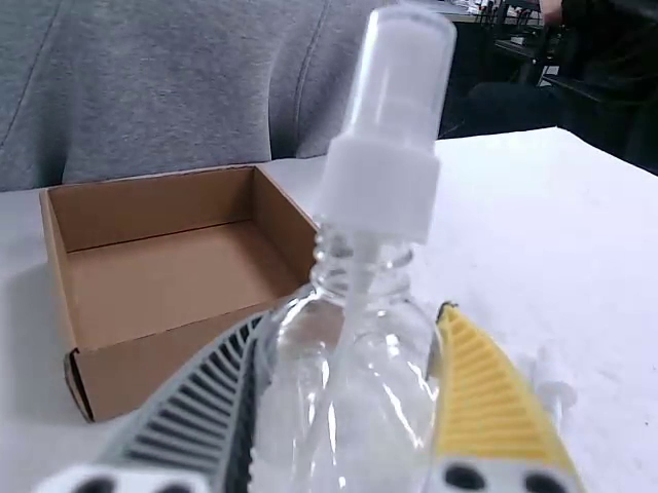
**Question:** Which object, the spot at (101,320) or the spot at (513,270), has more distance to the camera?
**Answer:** the spot at (513,270)

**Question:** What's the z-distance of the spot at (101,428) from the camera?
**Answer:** about 27.4 centimetres

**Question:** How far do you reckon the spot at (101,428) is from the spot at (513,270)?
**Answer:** about 36.6 centimetres

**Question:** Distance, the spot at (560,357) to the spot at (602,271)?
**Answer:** about 14.7 centimetres

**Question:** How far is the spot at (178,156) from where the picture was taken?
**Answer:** about 50.8 centimetres

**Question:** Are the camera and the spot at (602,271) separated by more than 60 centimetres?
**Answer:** no

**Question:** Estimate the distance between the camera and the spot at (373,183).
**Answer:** about 10.0 centimetres

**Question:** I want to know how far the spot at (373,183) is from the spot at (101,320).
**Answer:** about 32.5 centimetres

